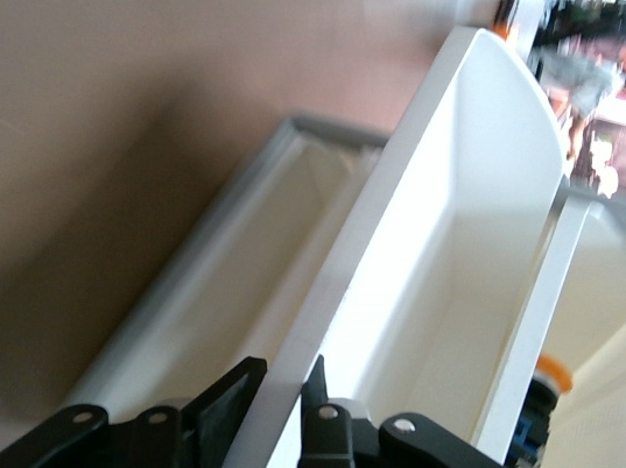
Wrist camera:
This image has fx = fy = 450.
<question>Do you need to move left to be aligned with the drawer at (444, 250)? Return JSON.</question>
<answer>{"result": false}</answer>
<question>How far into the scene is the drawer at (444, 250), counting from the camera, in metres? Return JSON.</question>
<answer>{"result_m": 0.30}</answer>
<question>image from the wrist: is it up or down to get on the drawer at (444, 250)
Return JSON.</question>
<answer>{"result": "up"}</answer>
